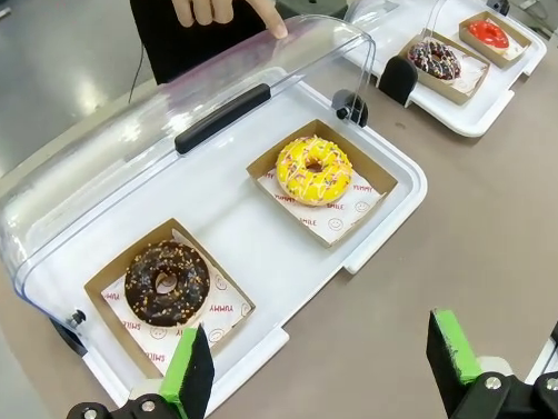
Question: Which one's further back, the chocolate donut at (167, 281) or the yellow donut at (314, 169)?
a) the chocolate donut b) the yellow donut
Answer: b)

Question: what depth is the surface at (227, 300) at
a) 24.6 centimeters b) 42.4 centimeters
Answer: b)

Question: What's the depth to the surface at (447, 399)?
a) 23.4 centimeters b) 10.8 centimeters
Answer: b)

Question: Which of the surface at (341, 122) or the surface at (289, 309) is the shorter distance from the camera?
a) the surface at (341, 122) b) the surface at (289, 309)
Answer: b)

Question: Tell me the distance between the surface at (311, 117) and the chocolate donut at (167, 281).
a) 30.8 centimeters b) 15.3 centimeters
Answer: a)

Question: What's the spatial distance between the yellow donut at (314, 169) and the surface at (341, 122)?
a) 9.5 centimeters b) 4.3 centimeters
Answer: a)

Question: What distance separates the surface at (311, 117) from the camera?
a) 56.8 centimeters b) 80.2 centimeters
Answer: a)

